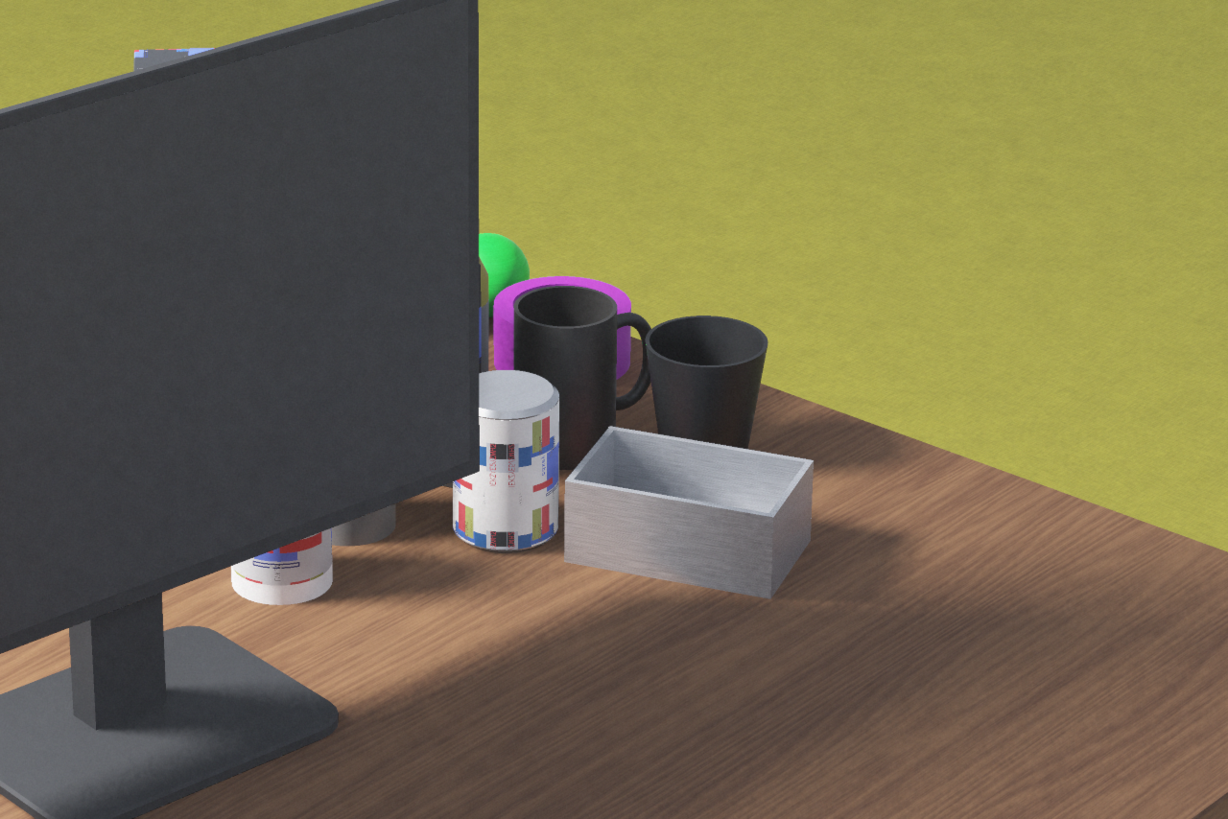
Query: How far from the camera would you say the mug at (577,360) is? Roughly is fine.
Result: 2.9 meters
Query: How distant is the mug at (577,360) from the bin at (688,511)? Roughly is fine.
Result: 0.2 meters
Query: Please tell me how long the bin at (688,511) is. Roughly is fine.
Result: 0.2 meters
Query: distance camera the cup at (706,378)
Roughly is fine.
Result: 2.9 meters
